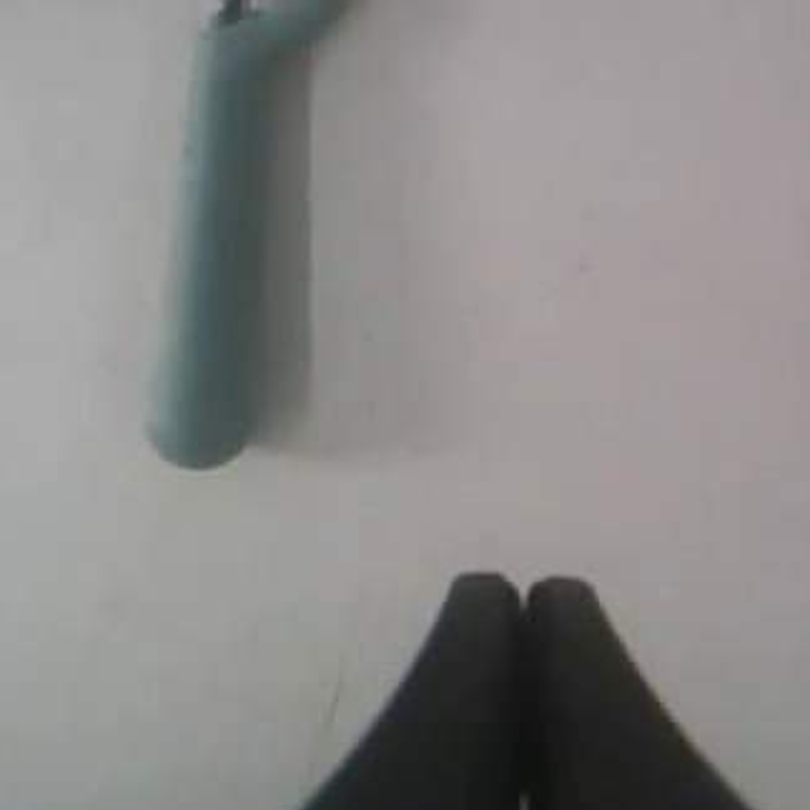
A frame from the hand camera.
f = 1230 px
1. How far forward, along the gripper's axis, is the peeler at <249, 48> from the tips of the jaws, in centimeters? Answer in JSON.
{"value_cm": 18.3}
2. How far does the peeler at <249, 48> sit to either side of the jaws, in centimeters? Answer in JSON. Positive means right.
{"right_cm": -5.7}
